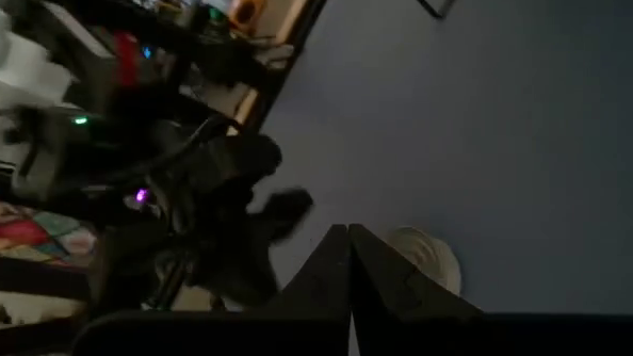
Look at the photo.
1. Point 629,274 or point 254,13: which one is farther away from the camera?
point 254,13
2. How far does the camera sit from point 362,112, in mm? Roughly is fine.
467
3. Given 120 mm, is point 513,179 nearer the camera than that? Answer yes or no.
no
